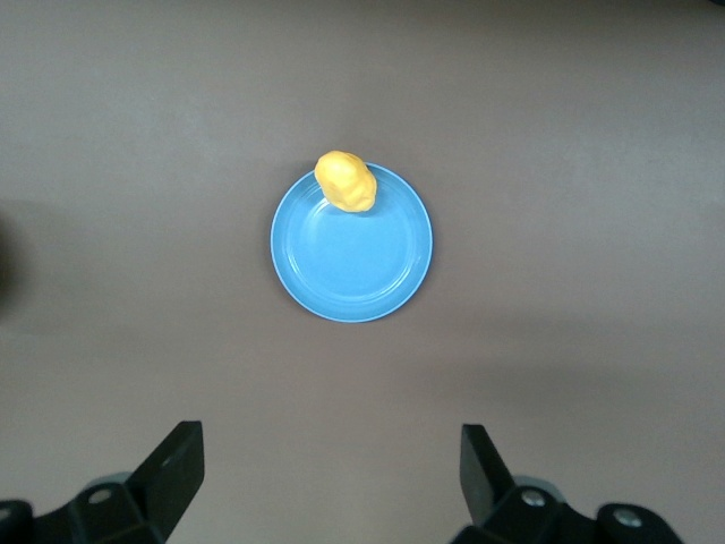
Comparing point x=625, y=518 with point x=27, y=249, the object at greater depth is point x=27, y=249.
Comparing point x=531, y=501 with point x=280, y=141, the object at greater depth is point x=280, y=141.
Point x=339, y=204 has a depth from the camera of 20.1 inches.
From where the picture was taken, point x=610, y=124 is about 21.2 inches away.
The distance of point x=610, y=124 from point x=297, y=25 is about 15.8 inches.
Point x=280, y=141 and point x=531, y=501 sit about 20.3 inches from each other.
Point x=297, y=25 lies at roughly 20.7 inches from the camera.
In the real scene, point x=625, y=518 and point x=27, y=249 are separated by 27.2 inches, point to point.
